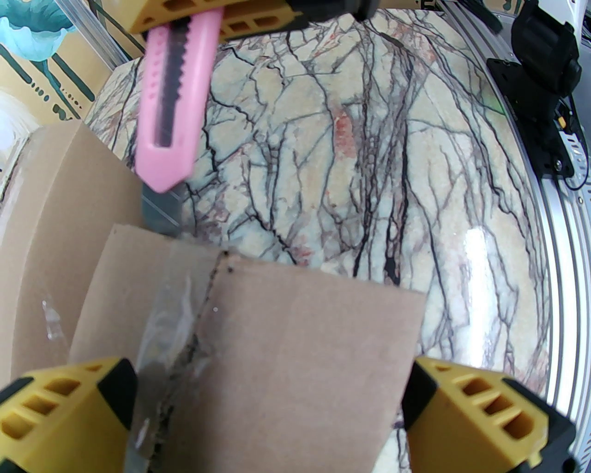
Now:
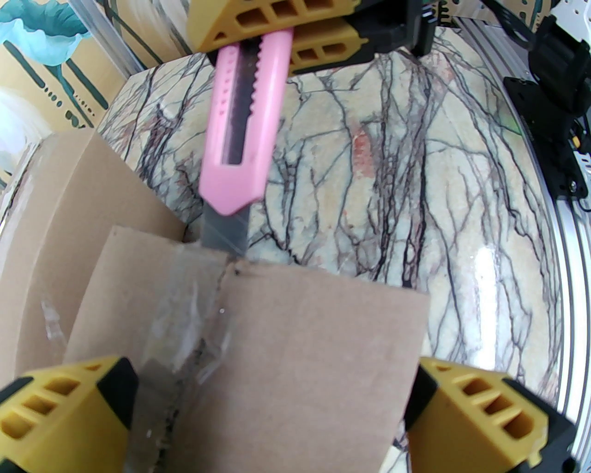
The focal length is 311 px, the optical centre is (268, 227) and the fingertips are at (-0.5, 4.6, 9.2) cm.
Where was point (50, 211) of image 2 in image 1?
[40, 202]
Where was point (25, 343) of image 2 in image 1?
[21, 330]
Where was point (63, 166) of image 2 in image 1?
[52, 157]
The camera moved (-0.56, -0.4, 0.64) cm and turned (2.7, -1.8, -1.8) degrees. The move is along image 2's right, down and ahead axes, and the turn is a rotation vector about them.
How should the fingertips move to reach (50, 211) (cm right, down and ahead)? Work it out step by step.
In image 1: (40, 202)
Lens distortion: small
Corrected for the turn = (40, 202) rotated by (-2.7, 1.8, 1.8) degrees = (56, 210)
Shift in x = 56 - 50 = 6 px, too small to triangulate
Estimated depth ≈ 16.6 cm
Right of the camera ≈ -14.6 cm
Down from the camera ≈ -1.0 cm
Offset = (right, down, depth) - fingertips = (-14.6, -1.0, 16.6) - (-0.5, 4.6, 9.2) = (-14.1, -5.6, 7.4) cm
Is that point where the fingertips would close? no
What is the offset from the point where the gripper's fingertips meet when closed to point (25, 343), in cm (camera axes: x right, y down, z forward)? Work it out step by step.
In image 1: (21, 330)
Lens distortion: small
Corrected for the turn = (21, 330) rotated by (-2.7, 1.8, 1.8) degrees = (29, 336)
Shift in y = 336 - 343 = -7 px, too small to triangulate
Estimated depth ≈ 13.4 cm
Right of the camera ≈ -15.4 cm
Down from the camera ≈ 7.4 cm
Offset = (right, down, depth) - fingertips = (-15.4, 7.4, 13.4) - (-0.5, 4.6, 9.2) = (-14.9, 2.8, 4.2) cm
Is that point where the fingertips would close? no
